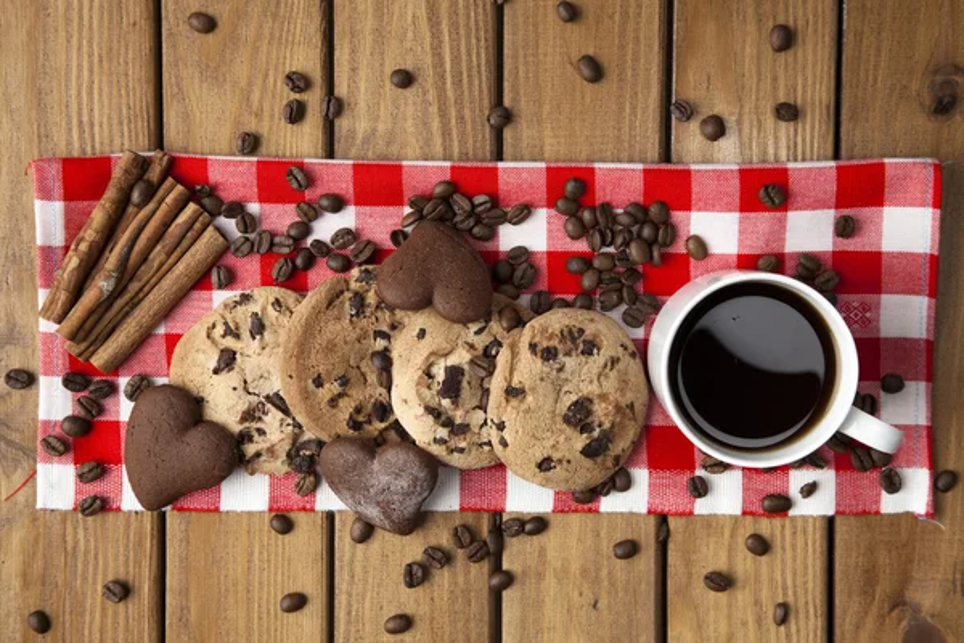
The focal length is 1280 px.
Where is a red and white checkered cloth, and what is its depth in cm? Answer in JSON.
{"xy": [696, 208], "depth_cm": 54.0}
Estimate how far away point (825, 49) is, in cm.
54.6
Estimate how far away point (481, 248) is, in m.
0.54
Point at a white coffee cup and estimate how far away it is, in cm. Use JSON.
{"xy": [815, 428], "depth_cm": 49.6}
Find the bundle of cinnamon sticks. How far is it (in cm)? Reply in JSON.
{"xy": [130, 262], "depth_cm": 53.6}
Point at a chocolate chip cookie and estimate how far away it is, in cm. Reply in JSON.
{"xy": [243, 373], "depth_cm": 53.1}
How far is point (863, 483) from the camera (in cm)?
54.8
